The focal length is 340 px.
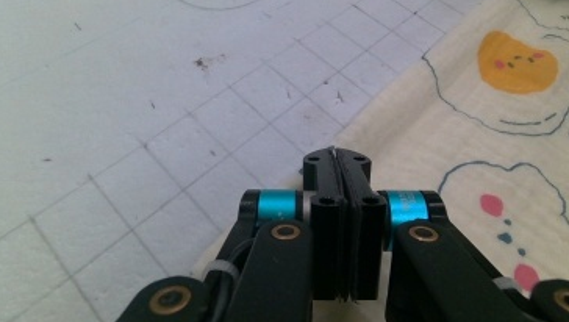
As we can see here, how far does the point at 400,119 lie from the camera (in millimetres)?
135

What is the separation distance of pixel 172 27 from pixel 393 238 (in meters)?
0.132

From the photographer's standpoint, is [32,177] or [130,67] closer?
[32,177]

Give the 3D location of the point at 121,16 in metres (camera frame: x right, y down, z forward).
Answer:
(-0.073, -0.065, 0.155)

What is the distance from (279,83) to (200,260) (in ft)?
0.247

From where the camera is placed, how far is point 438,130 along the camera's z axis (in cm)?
13.3

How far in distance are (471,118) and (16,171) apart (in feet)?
0.555

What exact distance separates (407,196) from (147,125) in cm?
9.5

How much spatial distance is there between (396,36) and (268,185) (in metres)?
0.098

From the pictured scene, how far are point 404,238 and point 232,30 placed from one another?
12.4 cm

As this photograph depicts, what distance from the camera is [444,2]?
17.3cm

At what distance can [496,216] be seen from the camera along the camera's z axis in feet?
0.381

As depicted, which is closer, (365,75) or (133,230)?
(133,230)

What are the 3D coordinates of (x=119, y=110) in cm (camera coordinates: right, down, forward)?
(-6.2, -1.9, 13.0)

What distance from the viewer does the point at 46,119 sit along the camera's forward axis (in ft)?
0.417

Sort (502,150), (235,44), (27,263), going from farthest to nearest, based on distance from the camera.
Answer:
1. (235,44)
2. (502,150)
3. (27,263)

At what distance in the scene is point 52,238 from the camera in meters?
0.106

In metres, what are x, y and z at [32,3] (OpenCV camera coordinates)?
(-0.113, -0.070, 0.156)

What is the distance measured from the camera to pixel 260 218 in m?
0.080

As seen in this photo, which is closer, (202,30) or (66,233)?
(66,233)

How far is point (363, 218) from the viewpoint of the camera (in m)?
0.073

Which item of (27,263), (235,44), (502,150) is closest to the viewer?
(27,263)

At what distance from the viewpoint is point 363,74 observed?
0.145m
